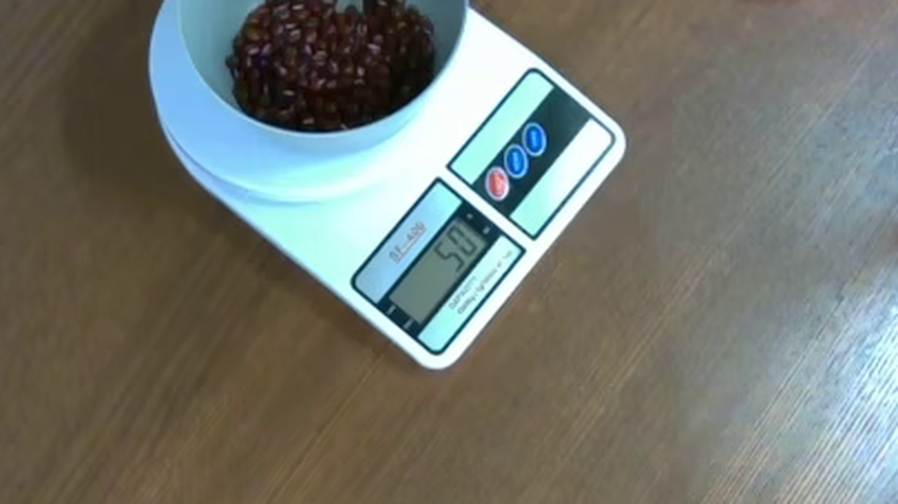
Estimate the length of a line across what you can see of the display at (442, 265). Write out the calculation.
Real size ≈ 5.0 cm
Endpoints: (405, 310), (472, 231)
Size in pixels = √((472 - 405)² + (310 - 231)²) = 104 px
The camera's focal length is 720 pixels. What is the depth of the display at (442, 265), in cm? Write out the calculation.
Distance = focal length × real size / size in pixels = 720 × 5.0 / 104 = 34.6 cm
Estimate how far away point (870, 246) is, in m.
0.356
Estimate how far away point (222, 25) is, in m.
0.325
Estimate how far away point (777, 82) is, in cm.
37.0
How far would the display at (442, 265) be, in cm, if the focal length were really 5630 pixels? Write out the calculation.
Distance = focal length × real size / size in pixels = 5630 × 5.0 / 104 = 270.7 cm
